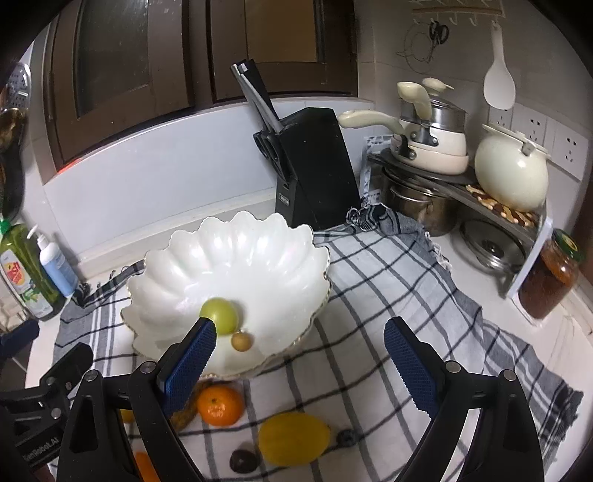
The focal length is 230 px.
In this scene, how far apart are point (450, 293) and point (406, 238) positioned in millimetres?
140

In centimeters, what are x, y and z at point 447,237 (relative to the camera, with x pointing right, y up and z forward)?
(32.0, 3.7, 42.3)

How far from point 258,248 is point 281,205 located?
11.2cm

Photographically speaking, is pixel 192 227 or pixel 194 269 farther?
pixel 192 227

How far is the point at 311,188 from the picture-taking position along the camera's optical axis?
38.1 centimetres

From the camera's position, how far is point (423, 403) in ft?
0.20

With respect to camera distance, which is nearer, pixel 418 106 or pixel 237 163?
pixel 418 106

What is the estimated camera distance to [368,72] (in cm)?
41.2

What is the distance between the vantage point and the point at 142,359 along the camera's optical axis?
239 millimetres

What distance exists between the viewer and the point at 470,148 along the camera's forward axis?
347 millimetres

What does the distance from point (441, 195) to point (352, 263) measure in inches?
8.49

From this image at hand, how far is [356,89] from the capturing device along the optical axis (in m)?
0.47

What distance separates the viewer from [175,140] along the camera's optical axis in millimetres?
336

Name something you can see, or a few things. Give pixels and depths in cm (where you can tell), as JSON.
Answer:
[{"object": "green round fruit", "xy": [220, 315], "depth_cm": 25.4}, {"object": "small tan fruit", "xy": [242, 340], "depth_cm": 25.1}, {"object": "blue-black berry", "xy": [346, 437], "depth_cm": 16.5}, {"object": "cream kettle", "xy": [511, 174]}, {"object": "dark brown fruit", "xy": [243, 461]}, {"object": "yellow fruit", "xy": [293, 438], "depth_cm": 14.2}]

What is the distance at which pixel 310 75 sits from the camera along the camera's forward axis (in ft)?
1.36

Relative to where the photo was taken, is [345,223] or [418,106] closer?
[418,106]

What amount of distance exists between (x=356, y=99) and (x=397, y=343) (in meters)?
0.58

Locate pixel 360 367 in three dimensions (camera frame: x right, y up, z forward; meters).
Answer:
(0.069, -0.130, 0.235)
